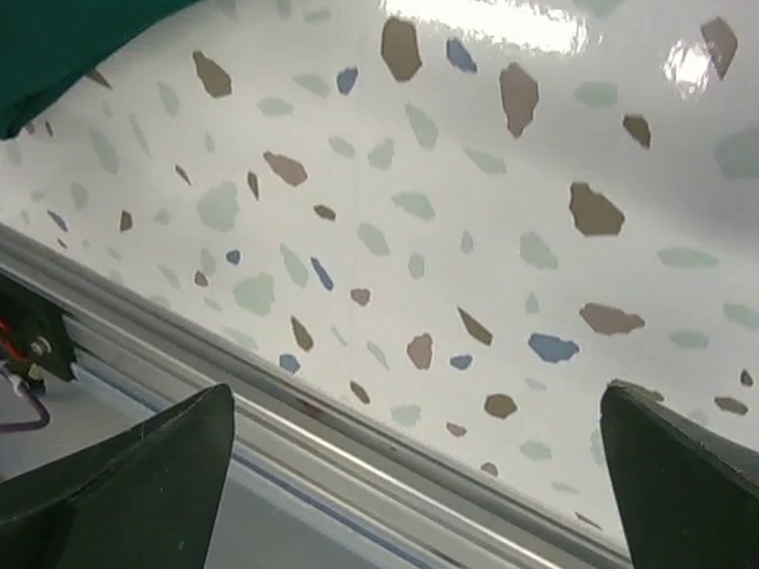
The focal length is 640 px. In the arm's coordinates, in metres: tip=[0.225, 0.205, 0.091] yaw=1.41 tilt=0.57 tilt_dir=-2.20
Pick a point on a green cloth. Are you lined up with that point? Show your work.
Green cloth: at (4, 10)
Where the gripper would land: (548, 247)
Offset right in the image ~ -0.187 m
Offset up in the image ~ 0.062 m
Image right, in the arm's axes = (cos(yaw), sin(yaw)) = (cos(1.41), sin(1.41)) = (0.160, 0.987)
Image up, in the arm's axes = (-sin(yaw), cos(yaw)) = (-0.987, 0.160)
Move = offset right * image right + offset up * image up = -0.187 * (0.160, 0.987) + 0.062 * (-0.987, 0.160) = (-0.091, -0.175) m
Target = tip + move = (0.225, 0.205) + (-0.091, -0.175) = (0.134, 0.030) m
Distance to move = sqrt((-0.091)**2 + (-0.175)**2) = 0.197 m
Lined up (within 0.02 m)? 0.197 >= 0.02, so no
